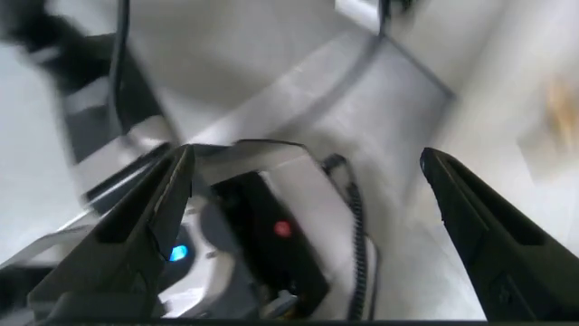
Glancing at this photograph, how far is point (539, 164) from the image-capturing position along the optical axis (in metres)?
0.511

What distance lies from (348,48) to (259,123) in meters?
0.362

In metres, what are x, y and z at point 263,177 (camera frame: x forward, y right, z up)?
(0.821, -0.070, -0.041)

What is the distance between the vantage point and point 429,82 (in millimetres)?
679

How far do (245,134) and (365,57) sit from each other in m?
0.436

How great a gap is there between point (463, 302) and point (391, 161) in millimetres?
352

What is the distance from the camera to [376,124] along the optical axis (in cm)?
81.2

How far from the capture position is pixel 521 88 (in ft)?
1.499

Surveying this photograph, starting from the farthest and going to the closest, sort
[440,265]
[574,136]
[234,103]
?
1. [234,103]
2. [440,265]
3. [574,136]

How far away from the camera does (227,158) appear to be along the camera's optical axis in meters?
0.821

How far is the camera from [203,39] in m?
0.675

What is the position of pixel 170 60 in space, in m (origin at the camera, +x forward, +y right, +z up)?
(0.683, -0.277, 0.238)

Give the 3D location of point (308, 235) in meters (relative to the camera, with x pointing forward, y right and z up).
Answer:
(0.777, 0.050, -0.194)

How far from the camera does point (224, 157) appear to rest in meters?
0.820

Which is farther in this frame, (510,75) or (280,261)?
(280,261)

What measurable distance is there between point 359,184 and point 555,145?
40.1 centimetres

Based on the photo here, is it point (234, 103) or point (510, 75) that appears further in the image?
point (234, 103)

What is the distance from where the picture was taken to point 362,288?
28.39 inches

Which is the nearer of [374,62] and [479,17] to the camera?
[479,17]

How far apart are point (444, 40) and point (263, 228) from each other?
1.940 ft

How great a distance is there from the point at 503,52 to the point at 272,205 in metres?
0.586

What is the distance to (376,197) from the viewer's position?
2.471 feet

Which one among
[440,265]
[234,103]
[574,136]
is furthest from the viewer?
[234,103]
